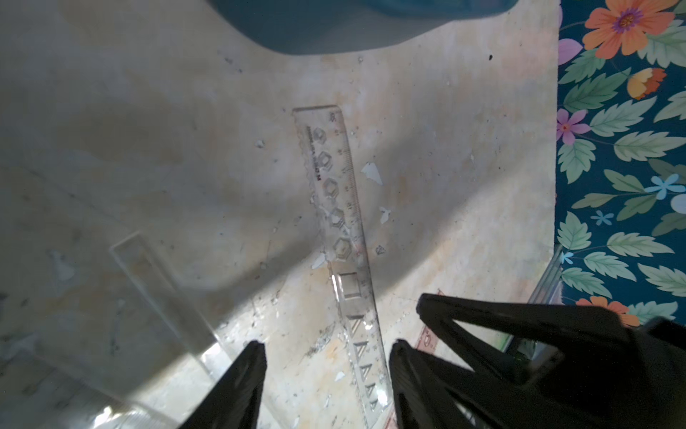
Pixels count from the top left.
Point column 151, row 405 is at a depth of 96 mm.
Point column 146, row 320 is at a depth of 93 mm.
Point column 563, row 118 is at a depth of 453 mm.
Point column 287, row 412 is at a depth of 135 mm.
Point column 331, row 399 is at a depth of 154 mm.
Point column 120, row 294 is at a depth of 88 mm.
